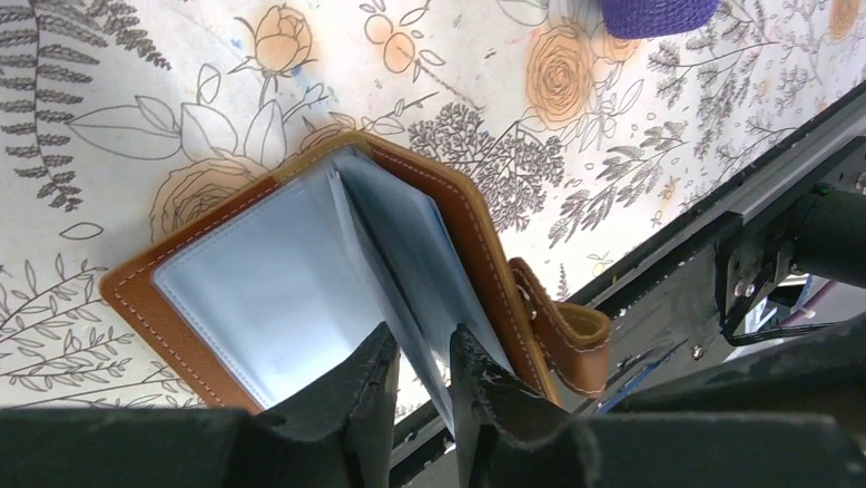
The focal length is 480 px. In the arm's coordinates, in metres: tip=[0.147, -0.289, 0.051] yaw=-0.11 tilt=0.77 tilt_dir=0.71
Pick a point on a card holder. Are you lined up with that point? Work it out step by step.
Card holder: at (245, 295)
Going straight down, the gripper lands at: (414, 327)
Offset right in the image ≈ -0.044 m
Offset up in the image ≈ 0.011 m
Image right, in the arm's axes = (cos(yaw), sin(yaw)) = (cos(-0.11), sin(-0.11)) = (0.994, -0.110)
Image up, in the arm's axes = (-sin(yaw), cos(yaw)) = (0.110, 0.994)
Move = offset right × image right + offset up × image up = -0.044 × (0.994, -0.110) + 0.011 × (0.110, 0.994) = (-0.043, 0.016) m
New position = tip + move = (0.147, -0.289) + (-0.043, 0.016) = (0.104, -0.273) m
Length of the move = √((-0.043)² + 0.016²) = 0.046 m
Lined up (within 0.02 m)? 0.046 ≥ 0.02, so no
